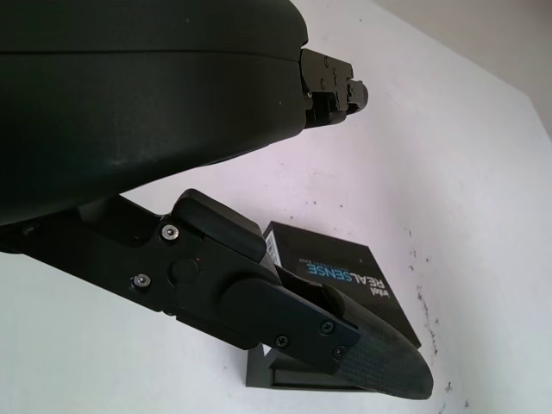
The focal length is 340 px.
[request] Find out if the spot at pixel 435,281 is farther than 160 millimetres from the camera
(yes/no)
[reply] Yes.
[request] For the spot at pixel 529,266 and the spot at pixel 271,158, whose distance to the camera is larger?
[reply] The spot at pixel 529,266.
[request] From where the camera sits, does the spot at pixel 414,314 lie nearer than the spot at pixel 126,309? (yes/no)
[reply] No.
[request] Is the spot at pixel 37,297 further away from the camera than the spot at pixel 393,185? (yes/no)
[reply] No.
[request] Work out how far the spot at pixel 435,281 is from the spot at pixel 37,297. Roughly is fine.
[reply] 346 millimetres.
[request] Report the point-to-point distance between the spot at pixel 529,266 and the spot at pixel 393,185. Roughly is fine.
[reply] 237 millimetres.
